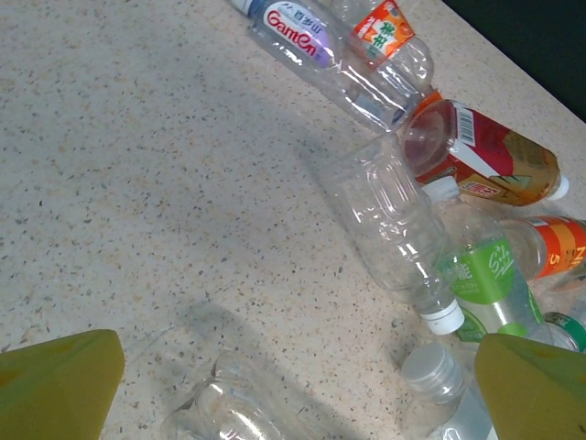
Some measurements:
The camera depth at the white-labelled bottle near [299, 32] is 28cm.
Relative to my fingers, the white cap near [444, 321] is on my right.
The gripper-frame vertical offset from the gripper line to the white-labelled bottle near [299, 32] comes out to 8cm up.
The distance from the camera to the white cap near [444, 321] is 27cm.
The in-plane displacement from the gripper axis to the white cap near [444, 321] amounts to 11cm right and 12cm down.
